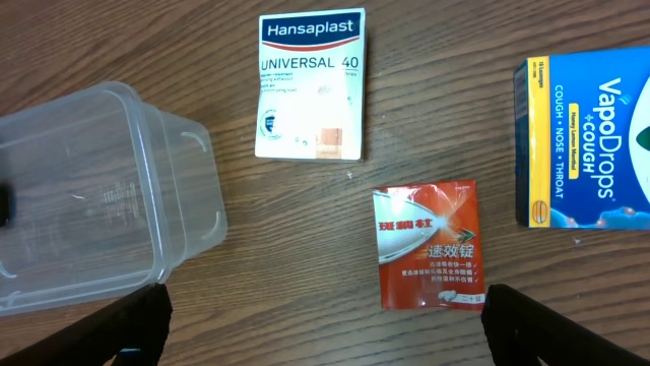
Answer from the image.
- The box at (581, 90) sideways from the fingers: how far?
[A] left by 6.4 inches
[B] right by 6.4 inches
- B
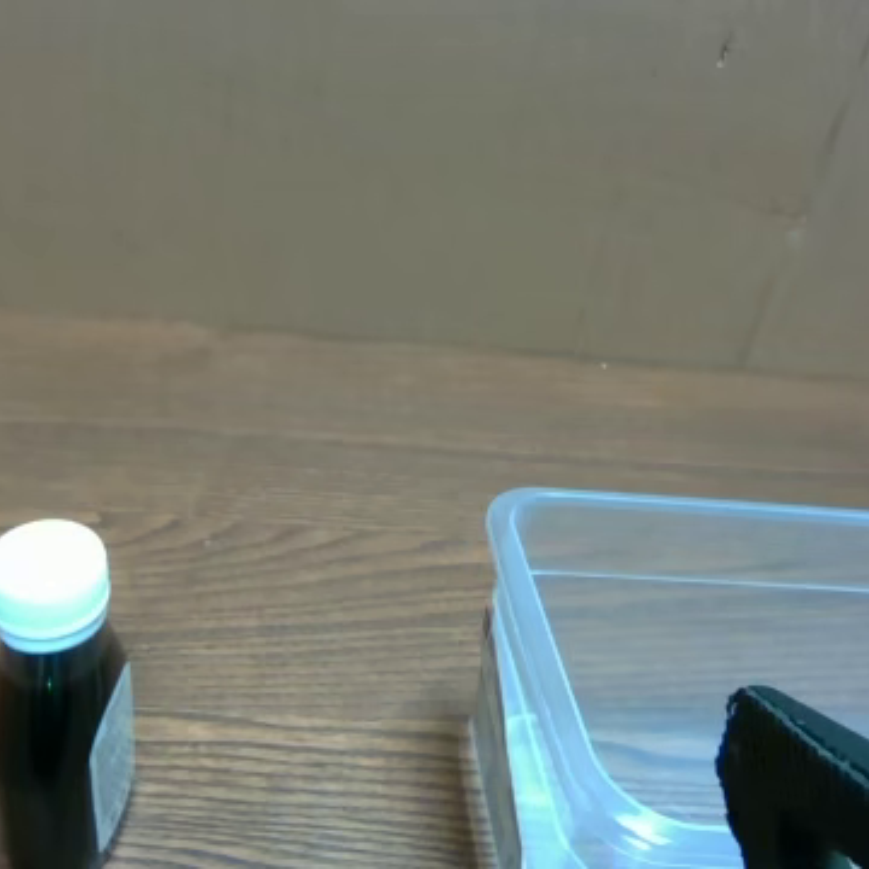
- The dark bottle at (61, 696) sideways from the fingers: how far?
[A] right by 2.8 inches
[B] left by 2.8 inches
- B
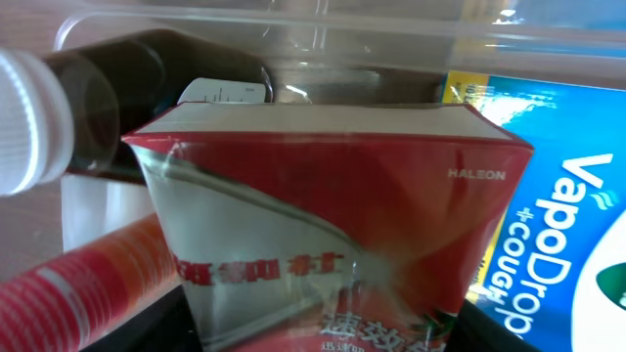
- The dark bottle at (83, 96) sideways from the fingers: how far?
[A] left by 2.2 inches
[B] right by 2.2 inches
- A
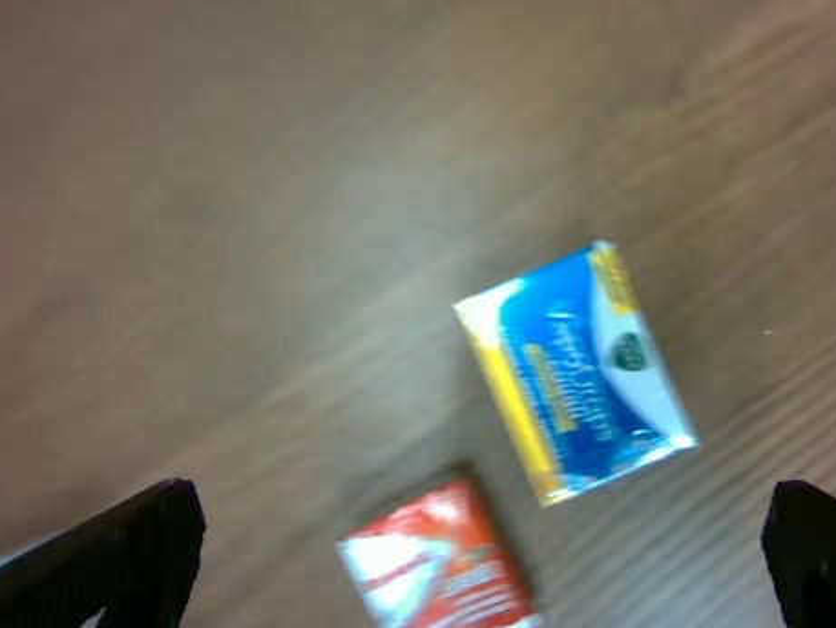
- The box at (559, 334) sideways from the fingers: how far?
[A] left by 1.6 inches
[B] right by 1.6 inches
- B
